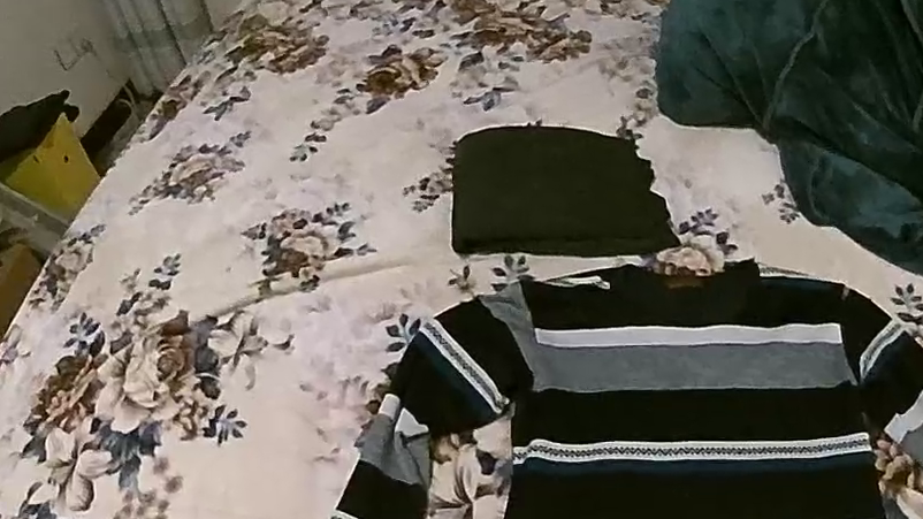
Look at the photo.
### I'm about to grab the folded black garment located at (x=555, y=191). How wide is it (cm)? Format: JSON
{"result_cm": 30.5}

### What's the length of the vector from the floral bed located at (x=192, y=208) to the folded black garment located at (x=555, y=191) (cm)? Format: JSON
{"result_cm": 63.4}

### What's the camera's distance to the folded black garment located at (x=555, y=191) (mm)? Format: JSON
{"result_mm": 1044}

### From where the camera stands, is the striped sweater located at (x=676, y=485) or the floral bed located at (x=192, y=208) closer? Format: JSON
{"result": "striped sweater"}

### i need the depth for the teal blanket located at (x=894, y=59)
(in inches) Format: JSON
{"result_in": 39.8}

